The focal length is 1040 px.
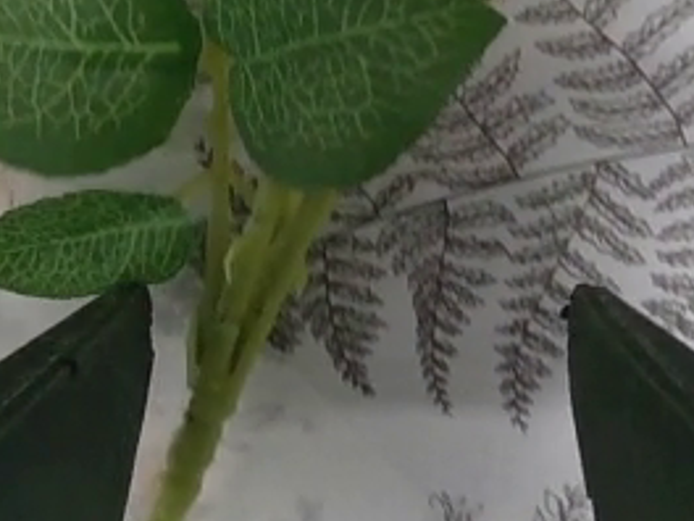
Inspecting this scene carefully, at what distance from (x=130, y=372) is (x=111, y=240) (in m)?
0.019

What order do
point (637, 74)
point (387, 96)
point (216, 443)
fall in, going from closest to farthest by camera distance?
1. point (387, 96)
2. point (637, 74)
3. point (216, 443)

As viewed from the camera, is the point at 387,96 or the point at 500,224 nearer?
the point at 387,96

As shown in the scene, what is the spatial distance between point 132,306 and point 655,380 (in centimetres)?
7.1

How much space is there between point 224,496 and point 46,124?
73 mm

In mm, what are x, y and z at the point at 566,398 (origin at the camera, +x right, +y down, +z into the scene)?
(35, 22, 165)

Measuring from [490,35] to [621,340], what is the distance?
0.039 m

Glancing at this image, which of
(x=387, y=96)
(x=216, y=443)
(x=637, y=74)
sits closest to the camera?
(x=387, y=96)

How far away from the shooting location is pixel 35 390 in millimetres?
105

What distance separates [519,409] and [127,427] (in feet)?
0.204

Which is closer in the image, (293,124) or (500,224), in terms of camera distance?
(293,124)

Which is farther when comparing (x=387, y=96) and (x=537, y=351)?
(x=537, y=351)

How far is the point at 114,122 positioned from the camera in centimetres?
13.2

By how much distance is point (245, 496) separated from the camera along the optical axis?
0.174 metres

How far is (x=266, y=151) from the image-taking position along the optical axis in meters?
0.127

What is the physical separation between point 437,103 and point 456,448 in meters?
0.071

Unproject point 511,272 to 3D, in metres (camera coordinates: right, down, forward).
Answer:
(0.025, 0.002, 0.157)

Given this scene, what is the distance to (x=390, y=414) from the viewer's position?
167 mm

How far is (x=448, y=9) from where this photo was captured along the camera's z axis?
0.114m

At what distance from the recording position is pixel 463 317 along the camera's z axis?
0.160 metres

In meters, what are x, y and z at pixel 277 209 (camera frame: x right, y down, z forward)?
(-0.009, -0.007, 0.136)

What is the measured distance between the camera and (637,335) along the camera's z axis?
0.122m

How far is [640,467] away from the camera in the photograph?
11.3 cm
